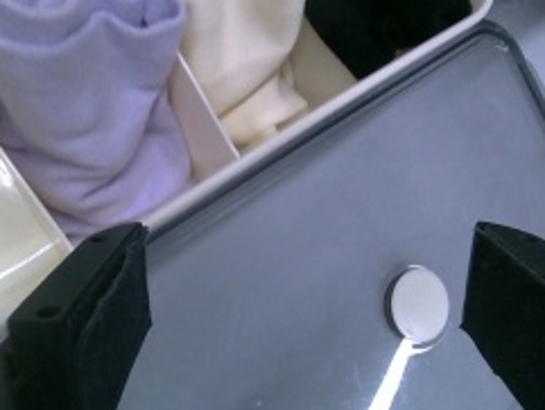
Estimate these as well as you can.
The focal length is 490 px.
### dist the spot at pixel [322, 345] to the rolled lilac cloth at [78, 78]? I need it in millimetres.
148 millimetres

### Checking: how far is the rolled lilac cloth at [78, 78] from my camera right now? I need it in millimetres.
130 millimetres

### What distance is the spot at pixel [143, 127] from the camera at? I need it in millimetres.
156 millimetres

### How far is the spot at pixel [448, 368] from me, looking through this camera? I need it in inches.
9.7 inches

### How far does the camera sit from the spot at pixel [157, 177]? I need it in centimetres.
16.9 centimetres

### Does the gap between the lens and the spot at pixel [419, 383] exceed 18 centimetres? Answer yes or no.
yes

